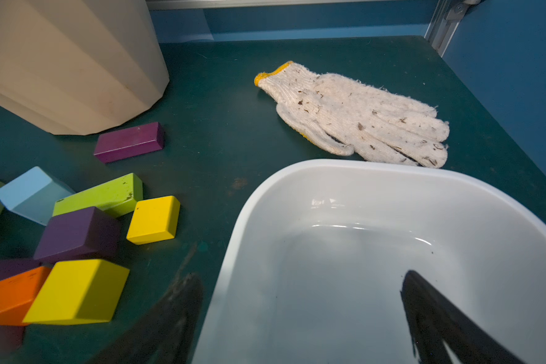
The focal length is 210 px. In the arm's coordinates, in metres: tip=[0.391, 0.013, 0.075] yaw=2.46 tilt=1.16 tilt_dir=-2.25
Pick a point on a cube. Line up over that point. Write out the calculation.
Cube: at (76, 233)
Going straight down, the gripper lands at: (297, 308)
Error right in the picture ≈ -0.153 m
Error up in the picture ≈ 0.035 m
Picture right, in the arm's axes = (cos(yaw), sin(yaw)) = (cos(2.46), sin(2.46)) = (-0.777, 0.630)
Picture up, in the arm's axes = (-sin(yaw), cos(yaw)) = (-0.630, -0.777)
Move = error right × picture right + error up × picture up = -0.153 × (-0.777, 0.630) + 0.035 × (-0.630, -0.777) = (0.097, -0.124) m
Target = tip + move = (0.391, 0.013) + (0.097, -0.124) = (0.488, -0.111) m
Distance to move = √(0.097² + (-0.124)²) = 0.157 m
Lined up before moving (within 0.02 m)? 0.157 ≥ 0.02, so no
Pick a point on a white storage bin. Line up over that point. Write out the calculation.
White storage bin: at (353, 179)
Going straight down, the gripper lands at: (297, 308)
Error right in the picture ≈ 0.037 m
Error up in the picture ≈ 0.062 m
Picture right, in the arm's axes = (cos(yaw), sin(yaw)) = (cos(2.46), sin(2.46)) = (-0.777, 0.630)
Picture up, in the arm's axes = (-sin(yaw), cos(yaw)) = (-0.630, -0.777)
Move = error right × picture right + error up × picture up = 0.037 × (-0.777, 0.630) + 0.062 × (-0.630, -0.777) = (-0.068, -0.025) m
Target = tip + move = (0.391, 0.013) + (-0.068, -0.025) = (0.323, -0.012) m
Distance to move = √((-0.068)² + (-0.025)²) = 0.072 m
Lined up before moving (within 0.02 m)? 0.072 ≥ 0.02, so no
